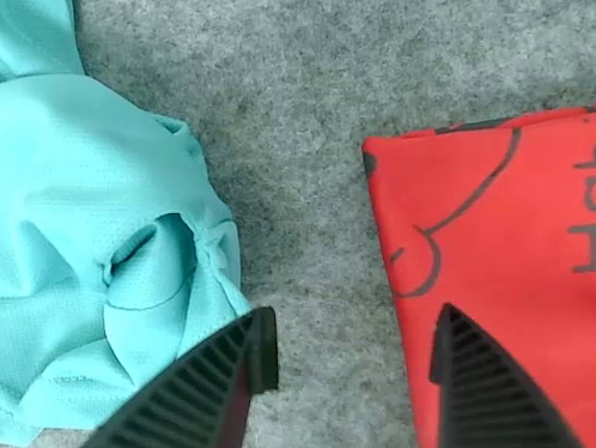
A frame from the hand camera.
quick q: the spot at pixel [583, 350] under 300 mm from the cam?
yes
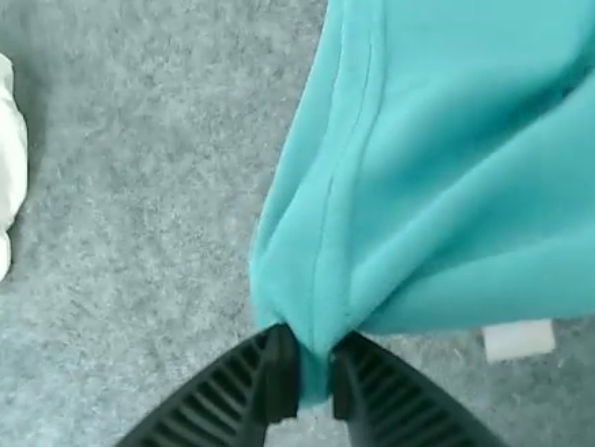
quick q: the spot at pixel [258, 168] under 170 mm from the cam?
no
